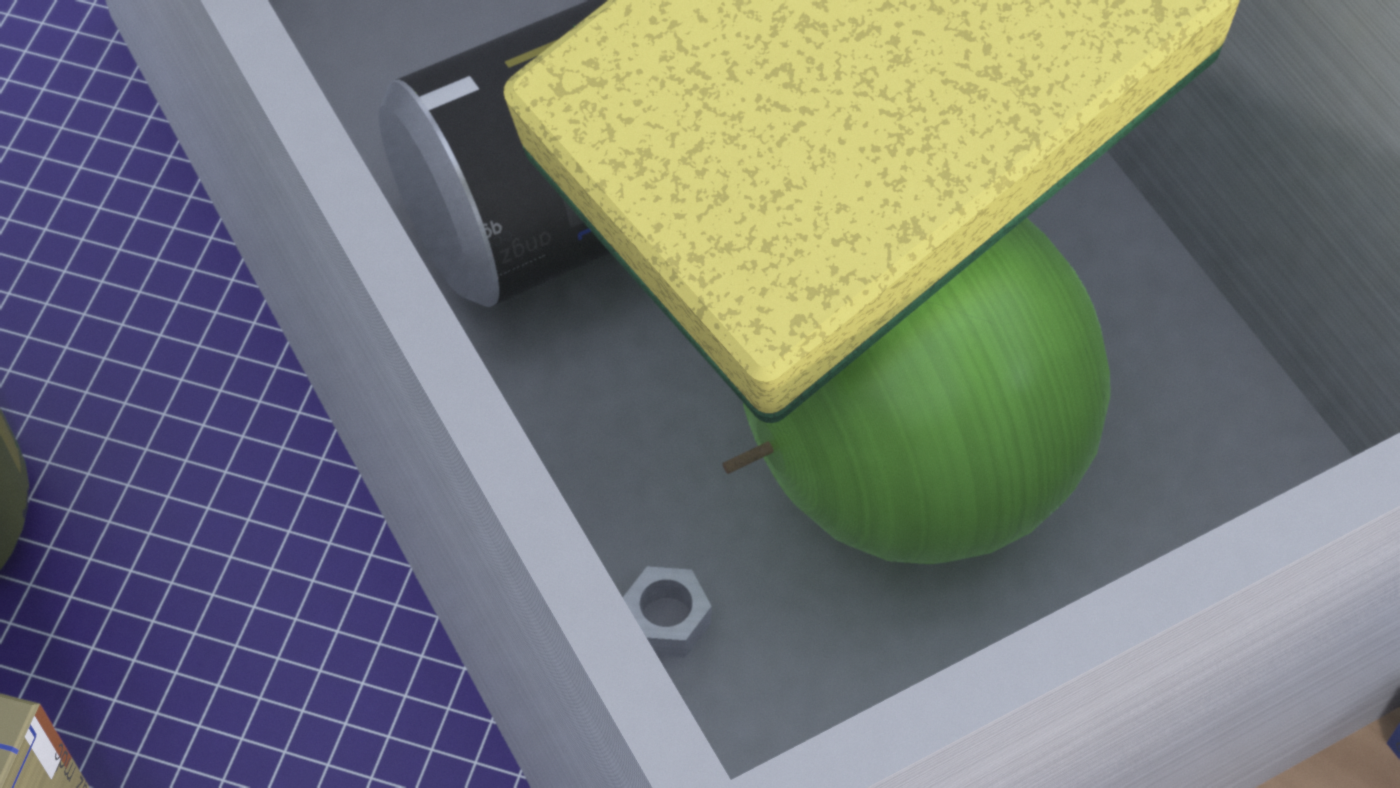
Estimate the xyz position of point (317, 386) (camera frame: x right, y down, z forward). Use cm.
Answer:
(-8.3, -0.2, 49.9)

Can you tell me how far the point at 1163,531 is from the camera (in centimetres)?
48.6

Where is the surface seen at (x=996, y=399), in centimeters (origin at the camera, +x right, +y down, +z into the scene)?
(5.5, 0.1, 42.6)

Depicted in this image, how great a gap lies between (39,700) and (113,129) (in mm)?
147

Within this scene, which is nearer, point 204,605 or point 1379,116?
point 1379,116

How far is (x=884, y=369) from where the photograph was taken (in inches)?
16.74

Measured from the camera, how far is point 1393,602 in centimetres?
40.0

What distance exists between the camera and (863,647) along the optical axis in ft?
1.547

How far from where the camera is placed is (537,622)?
0.362 metres

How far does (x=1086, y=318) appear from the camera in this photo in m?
0.441

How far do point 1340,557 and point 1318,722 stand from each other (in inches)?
3.59

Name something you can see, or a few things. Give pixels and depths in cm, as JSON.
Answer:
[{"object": "nut", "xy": [676, 589], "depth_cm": 47.3}]

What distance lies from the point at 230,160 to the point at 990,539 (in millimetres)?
172

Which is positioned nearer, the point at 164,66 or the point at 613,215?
the point at 613,215

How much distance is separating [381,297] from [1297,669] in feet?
0.564

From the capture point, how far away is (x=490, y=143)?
0.475 metres

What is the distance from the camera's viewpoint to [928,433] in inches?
16.75
